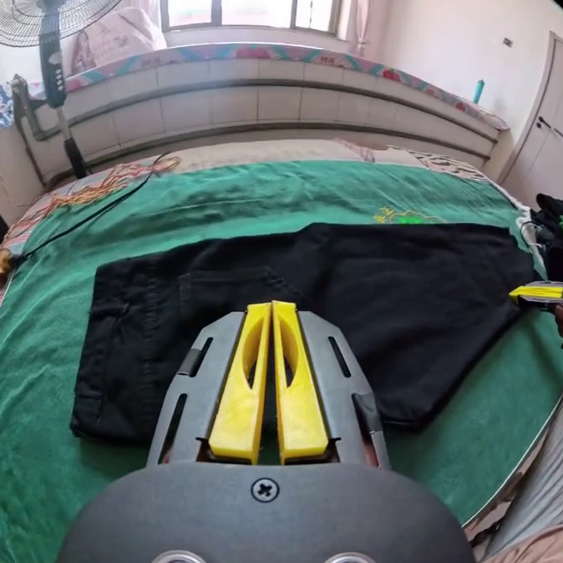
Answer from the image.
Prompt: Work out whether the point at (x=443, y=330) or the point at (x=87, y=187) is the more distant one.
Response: The point at (x=87, y=187).

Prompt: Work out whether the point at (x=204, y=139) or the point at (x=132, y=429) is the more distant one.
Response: The point at (x=204, y=139).

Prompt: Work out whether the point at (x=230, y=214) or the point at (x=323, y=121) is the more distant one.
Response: The point at (x=323, y=121).

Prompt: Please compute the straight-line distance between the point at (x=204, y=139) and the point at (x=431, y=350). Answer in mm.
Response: 1553 mm.

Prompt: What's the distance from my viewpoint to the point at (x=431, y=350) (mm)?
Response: 342 mm.

